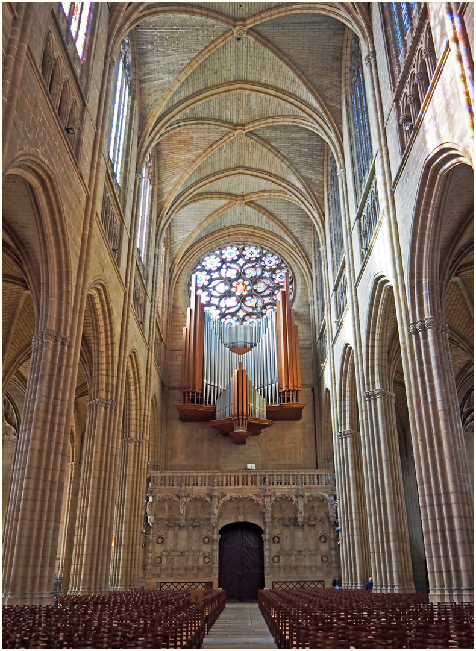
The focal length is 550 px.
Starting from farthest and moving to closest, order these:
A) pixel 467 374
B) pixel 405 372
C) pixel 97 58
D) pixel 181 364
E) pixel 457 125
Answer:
pixel 181 364, pixel 467 374, pixel 97 58, pixel 405 372, pixel 457 125

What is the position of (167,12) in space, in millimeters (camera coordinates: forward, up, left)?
(17562, 9893, 2223)

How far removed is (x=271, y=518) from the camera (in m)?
22.6

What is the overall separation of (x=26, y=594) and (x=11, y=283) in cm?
872

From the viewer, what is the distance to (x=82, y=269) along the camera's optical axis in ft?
41.9

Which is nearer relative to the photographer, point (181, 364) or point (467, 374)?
point (467, 374)

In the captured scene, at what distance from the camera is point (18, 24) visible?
9.19 metres

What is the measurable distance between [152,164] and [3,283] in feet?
34.5

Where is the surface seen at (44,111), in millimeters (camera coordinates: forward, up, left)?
(10570, 4071, 3681)

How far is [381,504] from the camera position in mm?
14656

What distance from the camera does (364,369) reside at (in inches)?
640

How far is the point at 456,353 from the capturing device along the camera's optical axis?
20891mm

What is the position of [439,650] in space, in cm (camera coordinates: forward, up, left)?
(465, -272, -169)

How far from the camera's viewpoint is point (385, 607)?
7793 mm

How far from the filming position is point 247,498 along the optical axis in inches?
899

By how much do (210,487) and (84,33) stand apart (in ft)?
54.8

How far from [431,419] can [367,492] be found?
5274mm

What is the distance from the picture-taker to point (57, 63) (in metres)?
11.6

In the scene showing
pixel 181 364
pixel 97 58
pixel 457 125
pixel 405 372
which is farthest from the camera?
pixel 181 364

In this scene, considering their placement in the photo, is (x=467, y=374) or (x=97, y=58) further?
(x=467, y=374)

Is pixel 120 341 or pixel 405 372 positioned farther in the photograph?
pixel 120 341

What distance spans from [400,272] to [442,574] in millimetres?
6275

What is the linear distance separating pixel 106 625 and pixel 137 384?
15.2m
